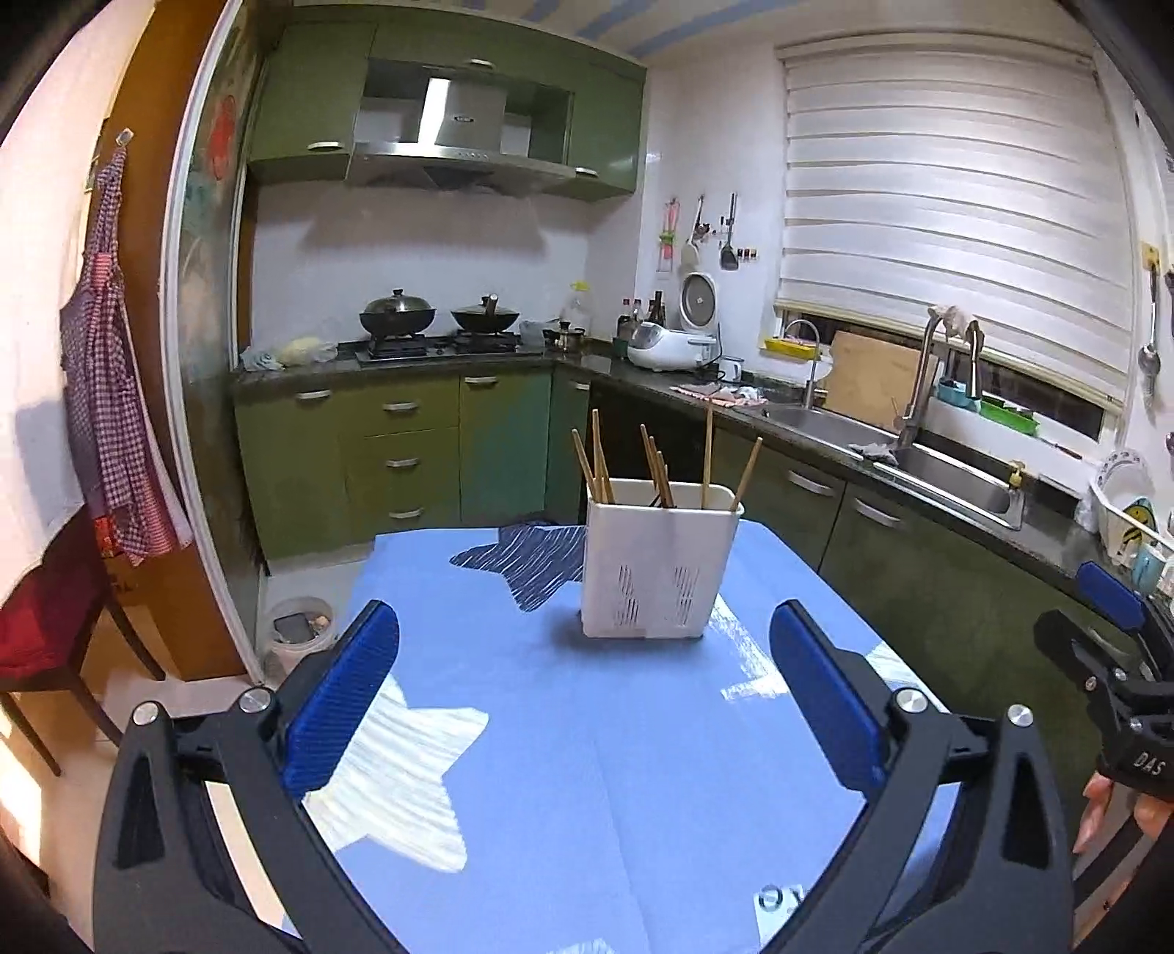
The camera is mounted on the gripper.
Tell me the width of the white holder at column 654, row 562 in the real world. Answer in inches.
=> about 5.3in
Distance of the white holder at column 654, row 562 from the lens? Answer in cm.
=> about 41.0cm
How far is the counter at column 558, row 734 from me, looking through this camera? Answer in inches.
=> about 13.1in
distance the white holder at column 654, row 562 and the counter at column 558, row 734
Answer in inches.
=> about 7.0in
